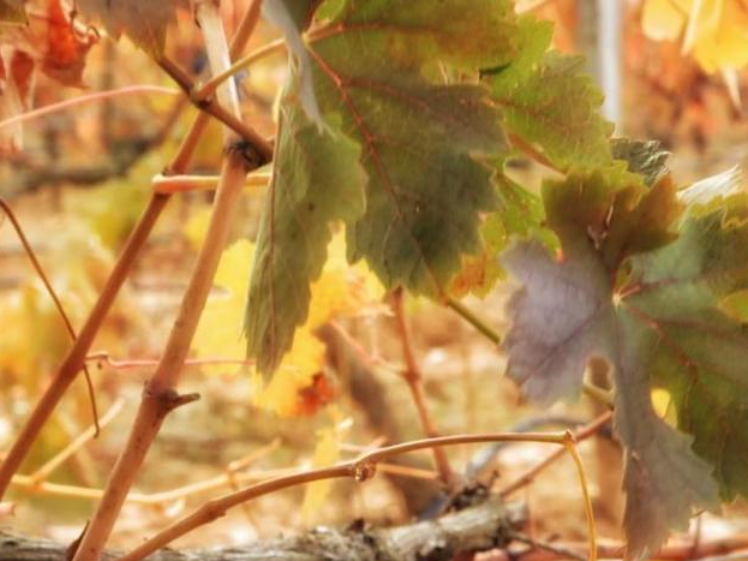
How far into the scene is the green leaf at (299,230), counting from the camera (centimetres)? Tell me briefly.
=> 96.9 cm or so.
